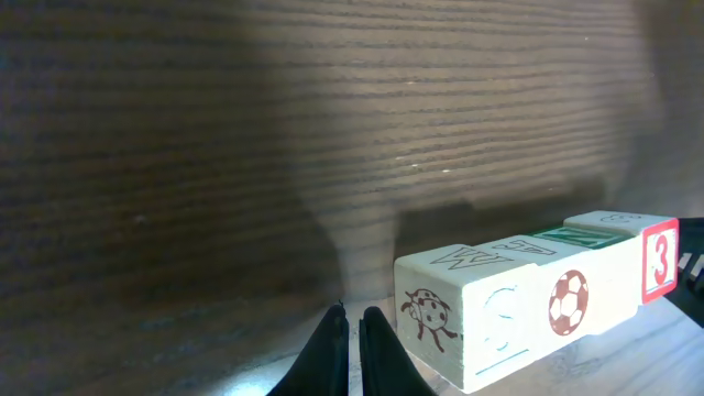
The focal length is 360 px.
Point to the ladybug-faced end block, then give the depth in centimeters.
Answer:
(446, 319), 9.4 centimeters

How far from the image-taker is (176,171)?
8.5cm

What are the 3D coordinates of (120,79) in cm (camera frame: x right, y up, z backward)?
(-5.2, 2.6, -7.8)

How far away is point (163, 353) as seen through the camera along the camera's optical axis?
0.282 ft

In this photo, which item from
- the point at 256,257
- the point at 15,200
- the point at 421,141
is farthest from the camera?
the point at 421,141

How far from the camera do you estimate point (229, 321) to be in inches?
3.66

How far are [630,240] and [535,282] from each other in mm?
55

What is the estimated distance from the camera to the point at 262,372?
0.323 feet

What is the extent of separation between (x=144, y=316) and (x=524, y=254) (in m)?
0.104

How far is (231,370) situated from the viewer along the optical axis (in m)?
0.094

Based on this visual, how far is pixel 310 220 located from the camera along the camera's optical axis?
0.334 feet

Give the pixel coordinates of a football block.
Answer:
(567, 297)

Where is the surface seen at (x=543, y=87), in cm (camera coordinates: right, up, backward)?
(7.8, 4.6, -14.7)

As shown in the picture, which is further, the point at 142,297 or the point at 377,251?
the point at 377,251

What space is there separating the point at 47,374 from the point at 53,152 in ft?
0.156

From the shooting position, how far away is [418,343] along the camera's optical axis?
107mm

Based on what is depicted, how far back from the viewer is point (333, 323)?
8.1cm

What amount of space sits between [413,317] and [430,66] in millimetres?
81

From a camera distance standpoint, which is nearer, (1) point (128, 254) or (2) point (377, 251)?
(1) point (128, 254)
